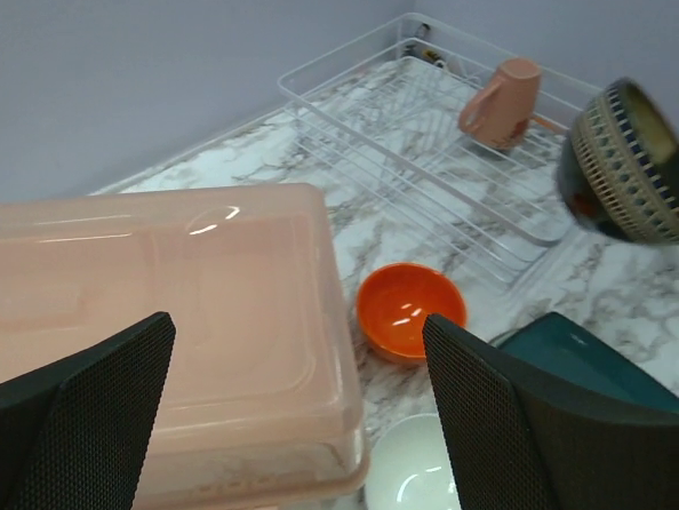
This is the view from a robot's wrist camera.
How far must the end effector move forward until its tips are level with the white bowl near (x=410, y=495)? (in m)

roughly 0.017 m

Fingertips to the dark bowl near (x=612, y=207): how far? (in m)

roughly 0.257 m

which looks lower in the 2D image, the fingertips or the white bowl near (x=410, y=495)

the white bowl near (x=410, y=495)

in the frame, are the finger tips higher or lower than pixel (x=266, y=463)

higher

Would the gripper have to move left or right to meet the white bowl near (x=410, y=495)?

right

